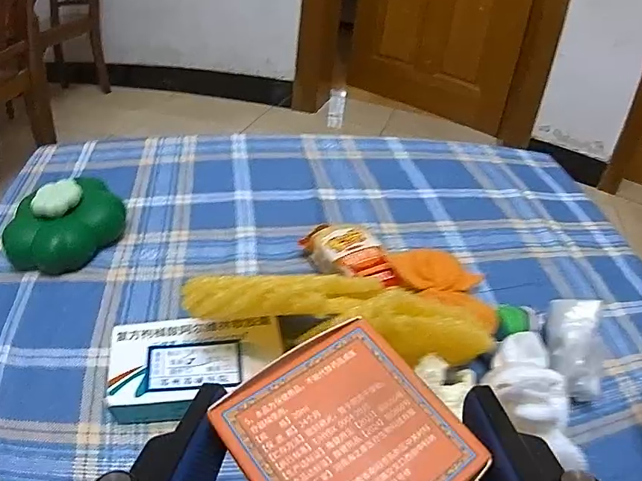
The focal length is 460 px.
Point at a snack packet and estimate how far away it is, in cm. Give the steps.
Position in the image: (343, 244)
Opposite edges: (302, 240), (388, 260)
Apparent span = √((388 − 302)² + (260 − 240)²) = 88 px
Physical span ≈ 5.6 cm
Distance = focal length × physical span ÷ apparent span = 460 × 5.6 ÷ 88 = 29.3 cm
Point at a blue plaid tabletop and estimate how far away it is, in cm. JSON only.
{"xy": [283, 199], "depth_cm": 34.8}
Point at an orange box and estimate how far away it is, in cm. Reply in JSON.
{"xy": [350, 453], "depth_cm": 8.7}
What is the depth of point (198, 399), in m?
0.10
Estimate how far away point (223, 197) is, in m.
0.34
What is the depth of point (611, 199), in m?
1.64
